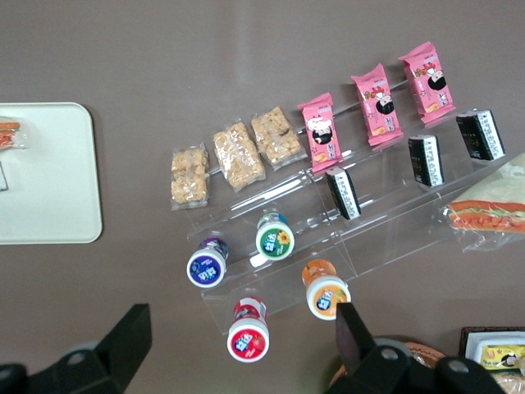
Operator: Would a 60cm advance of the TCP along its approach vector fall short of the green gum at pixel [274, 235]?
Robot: No.
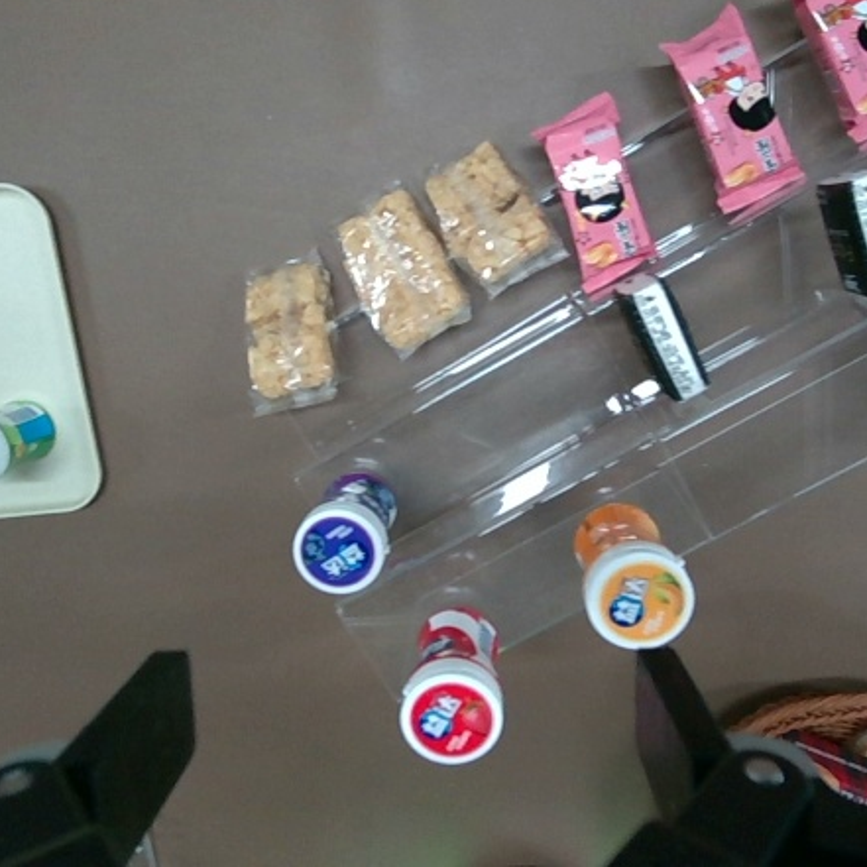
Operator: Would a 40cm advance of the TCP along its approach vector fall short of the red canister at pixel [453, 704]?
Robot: No.
